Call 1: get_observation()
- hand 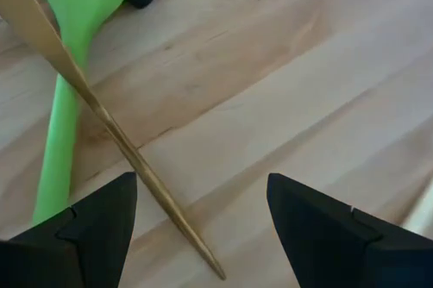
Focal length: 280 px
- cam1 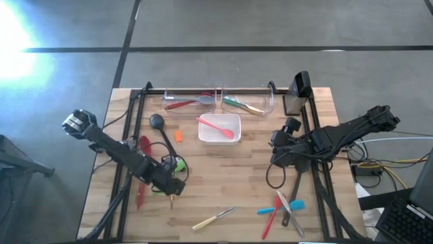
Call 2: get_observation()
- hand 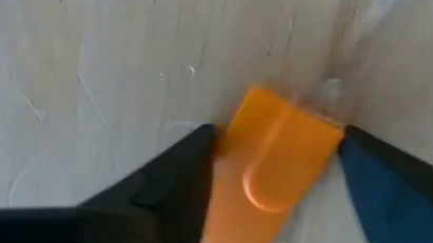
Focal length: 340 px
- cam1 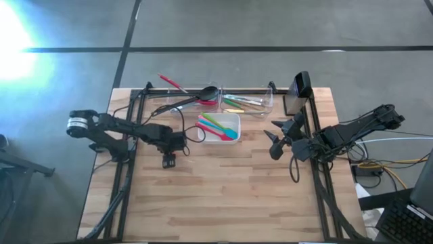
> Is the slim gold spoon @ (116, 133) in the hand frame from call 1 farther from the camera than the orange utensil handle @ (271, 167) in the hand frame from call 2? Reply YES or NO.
YES
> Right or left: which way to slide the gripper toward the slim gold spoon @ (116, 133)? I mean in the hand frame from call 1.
left
